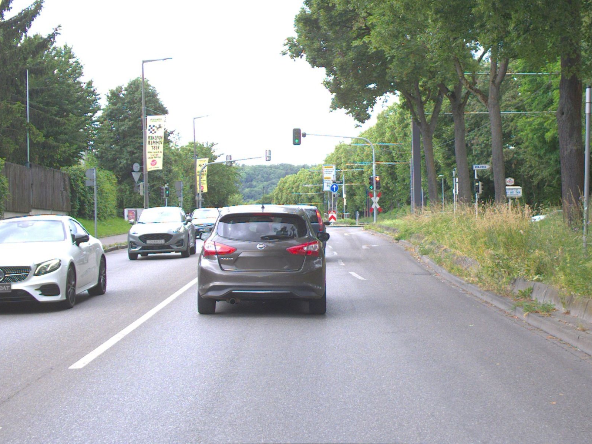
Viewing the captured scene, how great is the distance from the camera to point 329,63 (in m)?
44.7

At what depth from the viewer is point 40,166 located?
5691 centimetres

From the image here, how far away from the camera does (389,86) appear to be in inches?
2043

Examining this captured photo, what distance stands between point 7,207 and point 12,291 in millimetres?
31263

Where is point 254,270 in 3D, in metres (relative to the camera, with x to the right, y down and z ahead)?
(-0.54, 0.63, 16.51)

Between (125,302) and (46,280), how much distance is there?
4.84 ft

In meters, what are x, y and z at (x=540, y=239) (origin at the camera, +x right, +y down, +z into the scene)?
(4.36, 0.32, 22.54)

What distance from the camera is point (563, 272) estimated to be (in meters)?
18.0

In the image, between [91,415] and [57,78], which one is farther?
[57,78]

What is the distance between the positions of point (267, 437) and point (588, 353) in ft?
19.3

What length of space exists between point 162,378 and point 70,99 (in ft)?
211

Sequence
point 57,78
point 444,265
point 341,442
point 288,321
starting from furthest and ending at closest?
point 57,78
point 444,265
point 288,321
point 341,442

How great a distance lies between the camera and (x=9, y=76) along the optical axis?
5985 centimetres

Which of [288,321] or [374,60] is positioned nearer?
[288,321]

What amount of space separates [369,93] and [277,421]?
3829cm

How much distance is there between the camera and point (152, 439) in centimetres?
827

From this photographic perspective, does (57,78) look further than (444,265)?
Yes

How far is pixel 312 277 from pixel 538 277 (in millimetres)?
4350

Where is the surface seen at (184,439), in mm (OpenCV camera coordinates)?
(-728, 1407, 8282)

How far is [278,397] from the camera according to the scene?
1005cm

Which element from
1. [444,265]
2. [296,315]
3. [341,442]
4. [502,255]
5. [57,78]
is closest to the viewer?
[341,442]

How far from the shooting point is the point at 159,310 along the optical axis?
1843cm

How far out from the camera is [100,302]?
20.4 m
